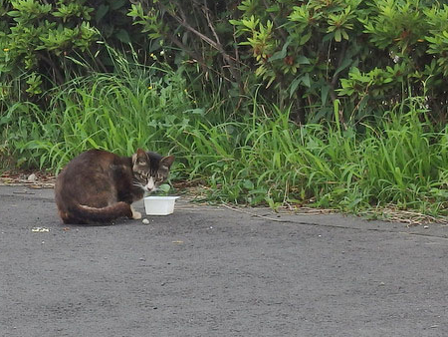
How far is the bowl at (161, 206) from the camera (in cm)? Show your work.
Edges: (144, 205), (175, 205)
True span ~ 9.8 cm
Span in the image = 175 - 144 = 31 px
Focal length ~ 2130 px
Distance = focal length * true span / span in the image = 2130 * 9.8 / 31 = 673.4 cm
